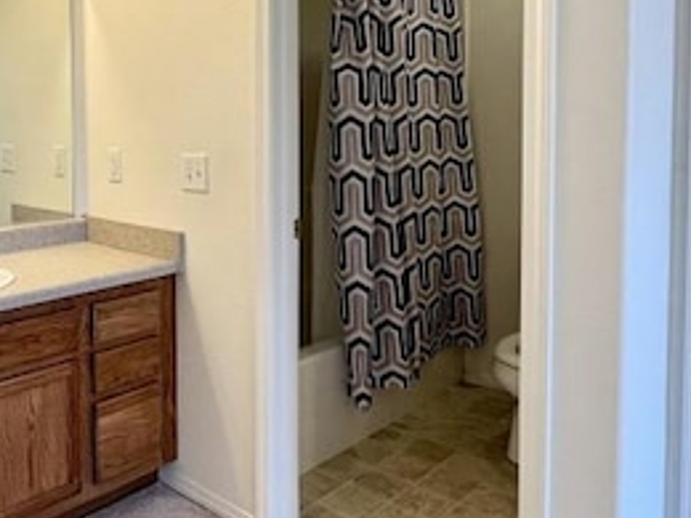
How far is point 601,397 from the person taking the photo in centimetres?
166

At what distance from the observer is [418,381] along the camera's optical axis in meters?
3.38

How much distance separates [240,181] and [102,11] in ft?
2.98

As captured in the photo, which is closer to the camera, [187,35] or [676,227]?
[676,227]

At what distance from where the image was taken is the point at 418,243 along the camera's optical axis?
3.02 metres

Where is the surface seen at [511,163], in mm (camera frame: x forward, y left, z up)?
(3483, -733, 465)

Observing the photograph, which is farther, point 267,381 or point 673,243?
point 267,381

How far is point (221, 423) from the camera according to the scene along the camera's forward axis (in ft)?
8.02

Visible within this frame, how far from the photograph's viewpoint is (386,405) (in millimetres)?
3267

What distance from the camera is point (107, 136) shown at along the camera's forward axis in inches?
100

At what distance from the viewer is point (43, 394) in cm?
214

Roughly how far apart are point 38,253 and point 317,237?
3.53 feet

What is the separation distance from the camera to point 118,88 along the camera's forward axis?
8.13 feet

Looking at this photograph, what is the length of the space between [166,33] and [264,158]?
1.94 feet

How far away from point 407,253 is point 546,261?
130 centimetres

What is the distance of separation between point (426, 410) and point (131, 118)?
1856 millimetres

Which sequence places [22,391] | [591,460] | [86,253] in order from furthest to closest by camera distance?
[86,253] → [22,391] → [591,460]

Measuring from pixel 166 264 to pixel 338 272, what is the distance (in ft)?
2.25

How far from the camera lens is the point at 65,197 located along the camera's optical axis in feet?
8.58

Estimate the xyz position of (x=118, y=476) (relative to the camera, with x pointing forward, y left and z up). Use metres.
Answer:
(2.41, 0.75, -0.69)

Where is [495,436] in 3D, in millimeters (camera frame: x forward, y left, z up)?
(3228, -566, -681)

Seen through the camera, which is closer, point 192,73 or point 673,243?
point 673,243

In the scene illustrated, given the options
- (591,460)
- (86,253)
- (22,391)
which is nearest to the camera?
(591,460)
